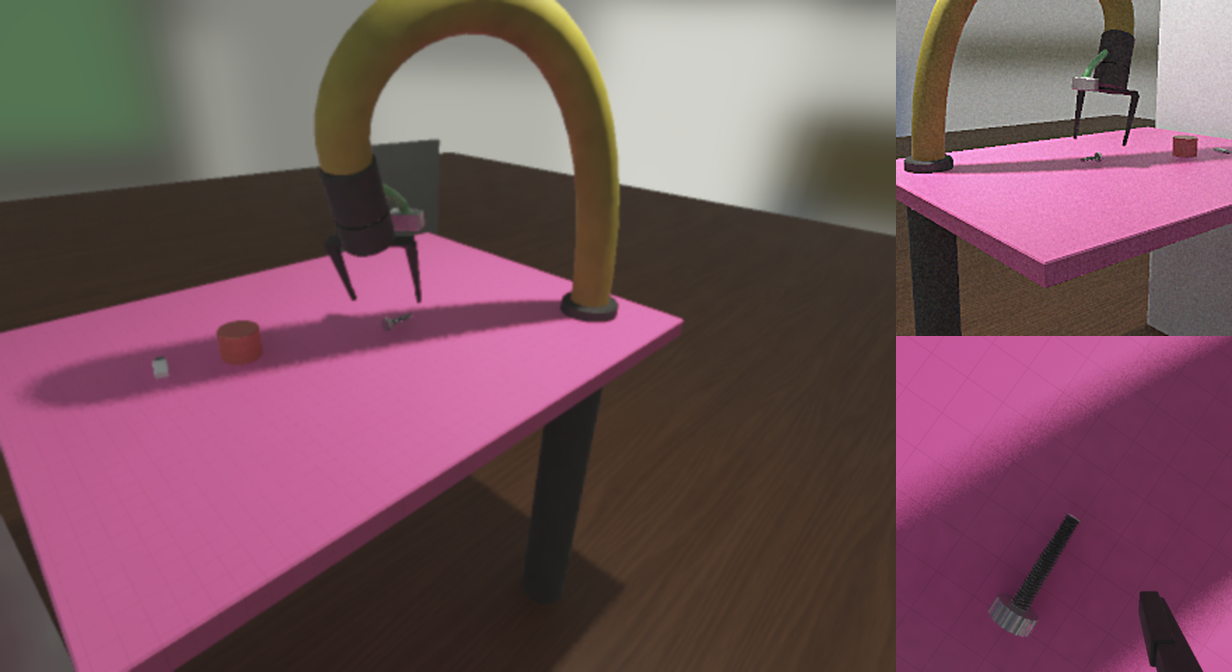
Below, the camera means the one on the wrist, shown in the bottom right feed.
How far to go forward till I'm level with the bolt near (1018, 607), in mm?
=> ~23 mm
